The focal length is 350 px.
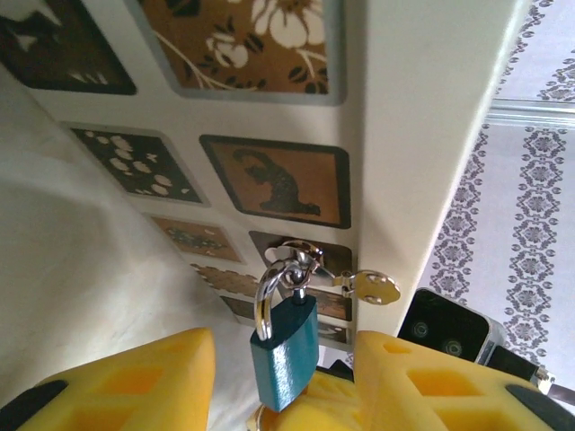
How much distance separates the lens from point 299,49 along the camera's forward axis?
4.6 cm

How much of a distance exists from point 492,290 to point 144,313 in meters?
0.701

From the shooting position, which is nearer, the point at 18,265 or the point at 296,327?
the point at 18,265

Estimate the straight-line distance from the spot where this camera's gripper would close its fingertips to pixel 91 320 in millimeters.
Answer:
55

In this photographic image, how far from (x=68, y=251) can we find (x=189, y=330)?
0.036m

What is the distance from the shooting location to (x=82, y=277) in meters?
0.094

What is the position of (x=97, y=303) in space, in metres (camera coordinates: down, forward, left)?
(0.024, 0.100, 0.052)

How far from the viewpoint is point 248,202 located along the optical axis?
8.3 cm

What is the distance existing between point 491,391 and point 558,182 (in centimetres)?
77.7

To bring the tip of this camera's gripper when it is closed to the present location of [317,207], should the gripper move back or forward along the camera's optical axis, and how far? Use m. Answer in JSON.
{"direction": "back", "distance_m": 0.017}

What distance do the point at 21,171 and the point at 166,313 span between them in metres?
0.077

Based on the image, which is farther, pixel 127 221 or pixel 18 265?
pixel 127 221

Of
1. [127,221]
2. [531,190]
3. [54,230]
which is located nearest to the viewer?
[54,230]

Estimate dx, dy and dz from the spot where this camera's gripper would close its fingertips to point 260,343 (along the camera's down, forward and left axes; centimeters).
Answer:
(0.0, 0.4, 0.7)

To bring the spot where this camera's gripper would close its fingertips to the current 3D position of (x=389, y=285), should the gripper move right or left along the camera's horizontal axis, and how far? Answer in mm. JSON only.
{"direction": "right", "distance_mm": 28}

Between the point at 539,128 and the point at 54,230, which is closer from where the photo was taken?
the point at 54,230

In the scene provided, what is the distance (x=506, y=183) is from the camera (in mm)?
685

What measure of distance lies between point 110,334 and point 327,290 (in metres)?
0.068

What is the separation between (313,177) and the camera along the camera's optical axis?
0.068 metres

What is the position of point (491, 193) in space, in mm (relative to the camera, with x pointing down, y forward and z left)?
(-49, 688, -413)

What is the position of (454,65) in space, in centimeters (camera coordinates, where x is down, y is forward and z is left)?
(-1.8, 4.1, -2.0)

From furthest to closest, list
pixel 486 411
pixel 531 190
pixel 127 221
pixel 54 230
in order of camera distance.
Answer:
pixel 531 190, pixel 127 221, pixel 54 230, pixel 486 411

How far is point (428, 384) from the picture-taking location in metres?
0.072

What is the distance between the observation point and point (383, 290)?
0.098m

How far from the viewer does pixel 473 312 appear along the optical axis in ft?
0.551

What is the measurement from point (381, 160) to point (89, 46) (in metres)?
0.050

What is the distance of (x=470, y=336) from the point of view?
166mm
